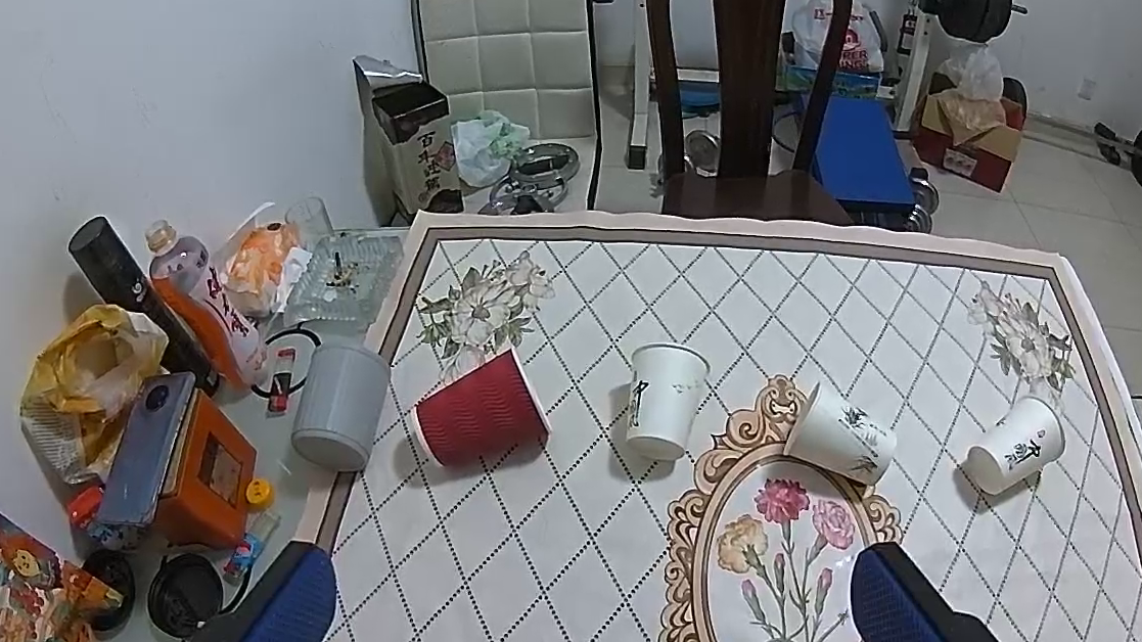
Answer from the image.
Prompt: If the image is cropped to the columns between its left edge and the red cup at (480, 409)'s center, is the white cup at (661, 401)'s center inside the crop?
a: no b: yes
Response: a: no

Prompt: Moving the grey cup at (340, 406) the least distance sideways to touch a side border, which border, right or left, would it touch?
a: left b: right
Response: a: left

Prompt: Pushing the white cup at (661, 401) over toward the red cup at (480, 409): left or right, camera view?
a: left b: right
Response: a: left

